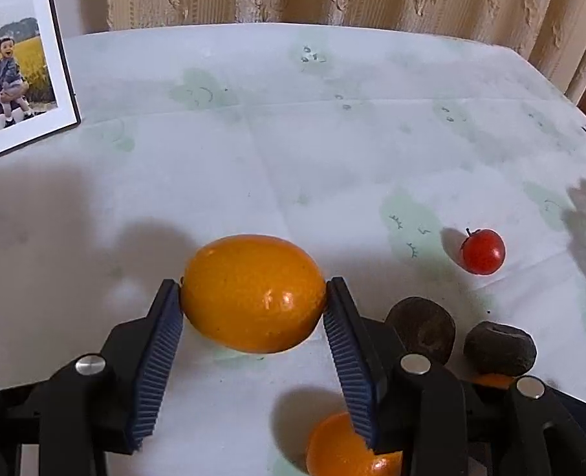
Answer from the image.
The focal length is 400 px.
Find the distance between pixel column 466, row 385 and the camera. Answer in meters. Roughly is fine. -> 0.08 meters
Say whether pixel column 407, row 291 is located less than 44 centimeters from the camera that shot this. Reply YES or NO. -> YES
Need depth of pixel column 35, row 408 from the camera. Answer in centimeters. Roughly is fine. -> 7 centimeters
